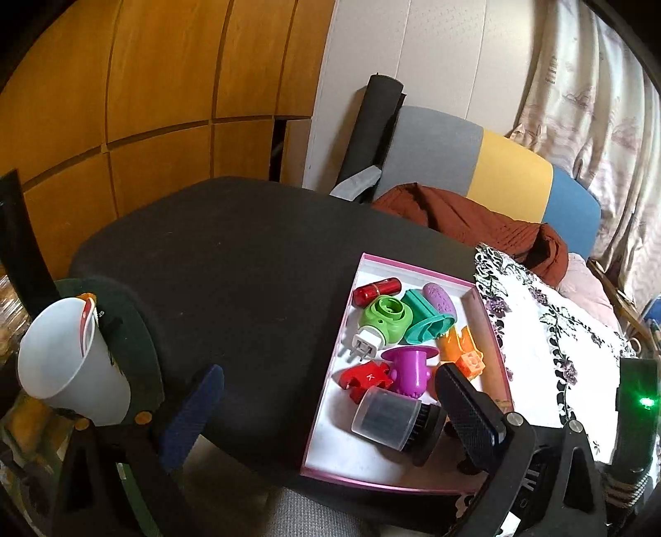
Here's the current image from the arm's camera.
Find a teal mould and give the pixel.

(426, 318)

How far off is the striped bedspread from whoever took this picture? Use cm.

no striped bedspread in view

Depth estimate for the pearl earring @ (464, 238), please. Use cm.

not in this picture

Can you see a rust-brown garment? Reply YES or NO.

YES

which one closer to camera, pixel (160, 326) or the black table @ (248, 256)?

pixel (160, 326)

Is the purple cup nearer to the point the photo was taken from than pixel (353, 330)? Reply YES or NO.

YES

